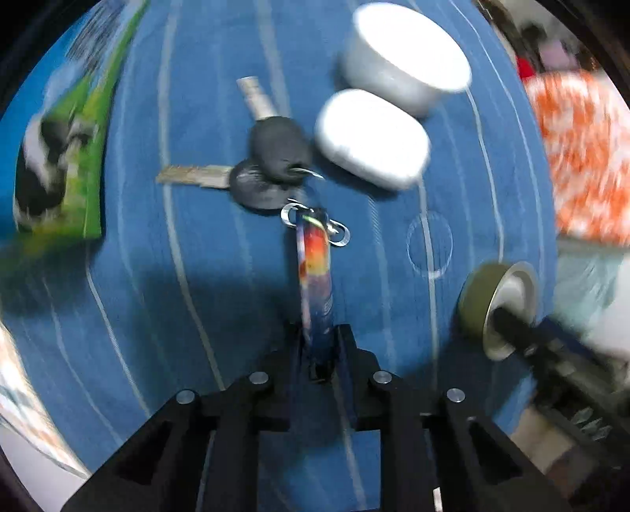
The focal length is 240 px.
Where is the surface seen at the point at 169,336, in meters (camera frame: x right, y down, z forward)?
(-0.089, 0.041, 0.122)

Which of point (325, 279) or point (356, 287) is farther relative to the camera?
point (356, 287)

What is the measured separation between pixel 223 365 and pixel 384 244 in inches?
4.71

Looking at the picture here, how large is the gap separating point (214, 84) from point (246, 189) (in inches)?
3.17

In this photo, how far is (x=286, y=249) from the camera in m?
0.129

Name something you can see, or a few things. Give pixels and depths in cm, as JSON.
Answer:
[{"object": "printed lighter", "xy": [315, 276], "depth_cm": 10.0}]

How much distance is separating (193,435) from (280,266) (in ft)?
0.309

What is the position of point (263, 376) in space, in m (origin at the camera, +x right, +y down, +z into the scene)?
(-0.018, 0.036, 0.073)

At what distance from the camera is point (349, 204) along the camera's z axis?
13.1 centimetres

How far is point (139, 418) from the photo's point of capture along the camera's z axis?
11.9 cm

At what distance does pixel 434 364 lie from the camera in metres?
0.150

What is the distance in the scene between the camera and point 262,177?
11.5 cm

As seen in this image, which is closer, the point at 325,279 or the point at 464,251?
the point at 325,279

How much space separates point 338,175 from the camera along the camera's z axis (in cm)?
12.7

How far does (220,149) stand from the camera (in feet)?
0.385

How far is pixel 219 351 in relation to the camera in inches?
5.03

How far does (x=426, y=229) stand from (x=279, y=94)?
0.122 meters
